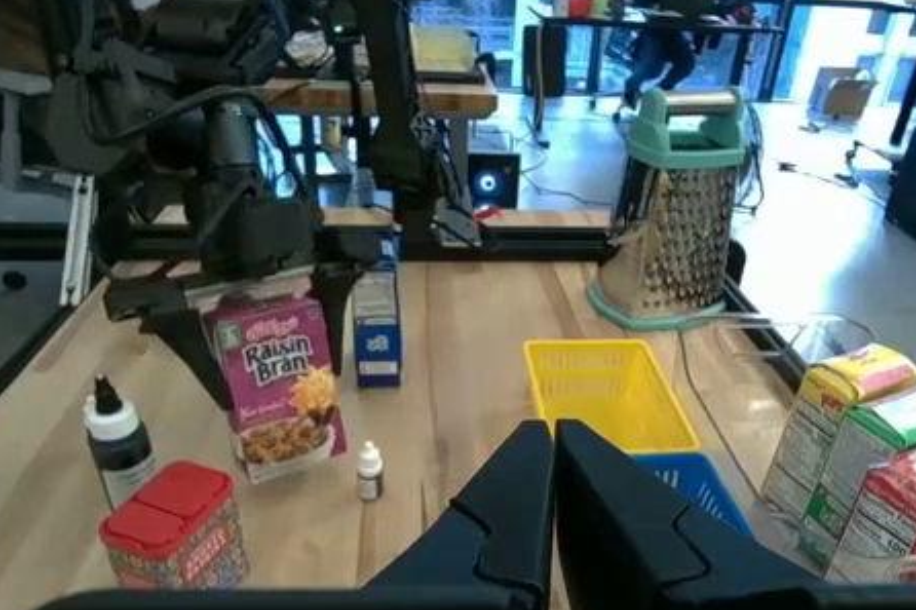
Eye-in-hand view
Would a gripper entering from the left border of the photo reach the pink Raisin Bran carton seen at 265,331 sooner than one entering from the right border?
=> yes
To get the pink Raisin Bran carton seen at 265,331 centred in the shot as soon as possible, should the camera turn left or right?
=> left
